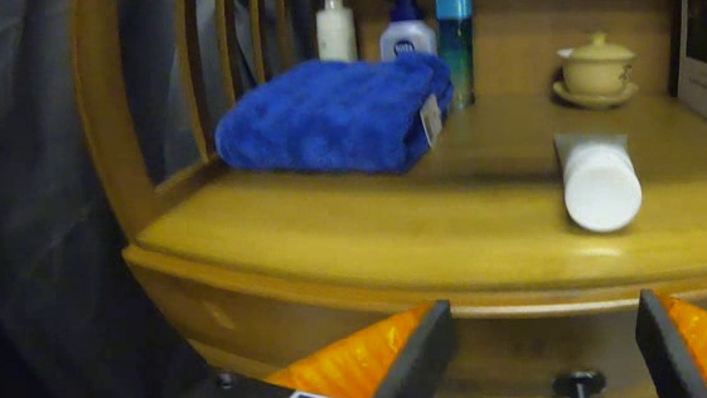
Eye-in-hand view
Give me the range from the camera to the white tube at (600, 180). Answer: 6.2 inches.
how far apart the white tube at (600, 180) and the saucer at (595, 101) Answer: 9.3 inches.
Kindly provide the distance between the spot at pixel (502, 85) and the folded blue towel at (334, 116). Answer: 10.5 inches.
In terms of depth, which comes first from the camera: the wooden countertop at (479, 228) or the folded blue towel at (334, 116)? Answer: The wooden countertop.
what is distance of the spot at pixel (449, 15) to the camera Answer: 15.0 inches.
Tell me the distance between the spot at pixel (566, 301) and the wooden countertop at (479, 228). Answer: 2.8 inches.
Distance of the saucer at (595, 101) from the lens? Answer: 13.1 inches.
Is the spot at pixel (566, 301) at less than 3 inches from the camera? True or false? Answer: False.
